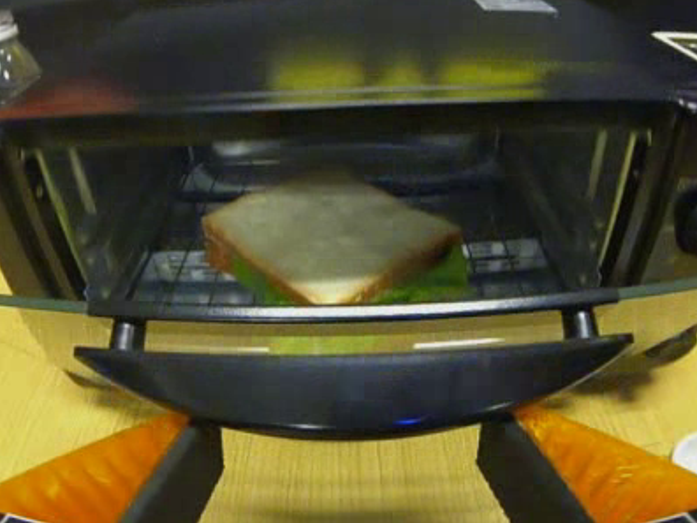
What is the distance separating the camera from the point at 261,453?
0.275m

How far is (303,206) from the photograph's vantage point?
0.984ft

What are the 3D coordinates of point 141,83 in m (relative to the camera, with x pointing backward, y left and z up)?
(-0.199, 0.082, 0.076)

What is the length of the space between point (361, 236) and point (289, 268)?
0.042 m

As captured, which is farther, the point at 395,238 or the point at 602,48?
the point at 395,238

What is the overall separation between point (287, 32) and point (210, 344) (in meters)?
0.191

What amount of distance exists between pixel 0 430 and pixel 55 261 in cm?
15.0

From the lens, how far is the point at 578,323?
0.130 metres

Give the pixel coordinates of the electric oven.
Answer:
(365,169)

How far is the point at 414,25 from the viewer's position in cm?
25.6

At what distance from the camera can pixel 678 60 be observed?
0.209 metres

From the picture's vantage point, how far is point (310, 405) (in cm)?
12.2

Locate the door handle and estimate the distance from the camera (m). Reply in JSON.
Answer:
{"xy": [351, 381], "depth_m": 0.126}

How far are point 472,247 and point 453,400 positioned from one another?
0.215 m

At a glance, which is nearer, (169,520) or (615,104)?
(169,520)

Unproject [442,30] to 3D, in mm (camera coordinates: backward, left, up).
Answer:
(-247, -46, 125)

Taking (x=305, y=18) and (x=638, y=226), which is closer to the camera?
(x=638, y=226)

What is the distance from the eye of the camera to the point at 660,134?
182 mm

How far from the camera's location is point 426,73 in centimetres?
19.5

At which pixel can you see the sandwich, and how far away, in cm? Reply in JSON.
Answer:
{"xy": [330, 240], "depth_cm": 27.6}
